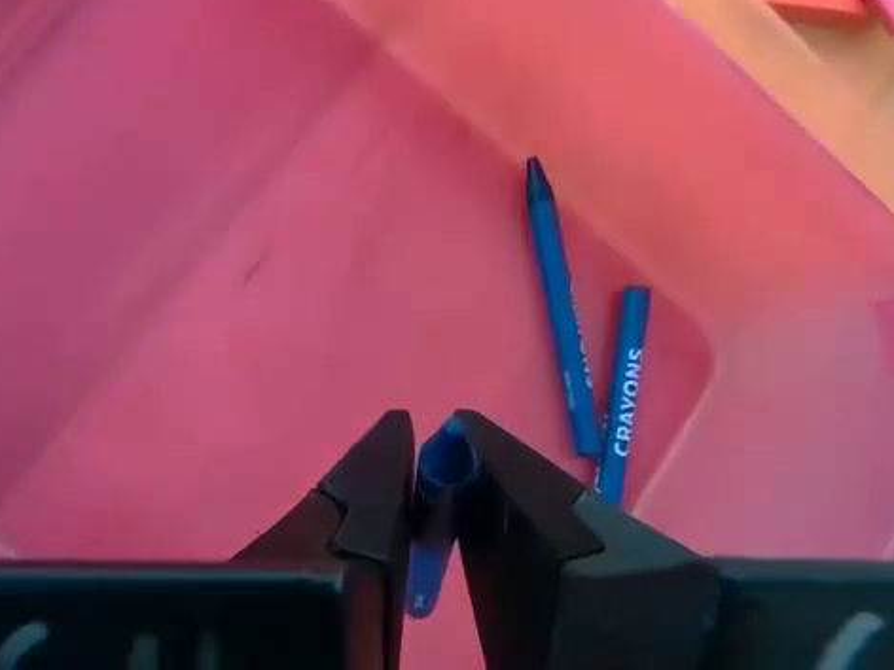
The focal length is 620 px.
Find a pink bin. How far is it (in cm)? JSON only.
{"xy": [156, 246], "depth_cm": 16.0}
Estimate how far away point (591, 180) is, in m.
0.17
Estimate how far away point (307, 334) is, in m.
0.17
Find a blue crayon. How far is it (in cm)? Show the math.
Pixel: (542, 209)
Endpoints: (532, 157), (591, 456)
Size in pixels = √((591 - 532)² + (456 - 157)²) = 305 px
True size ≈ 8.7 cm
Depth = focal length · true size / size in pixels = 620 · 8.7 / 305 = 17.7 cm
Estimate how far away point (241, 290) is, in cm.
16.4
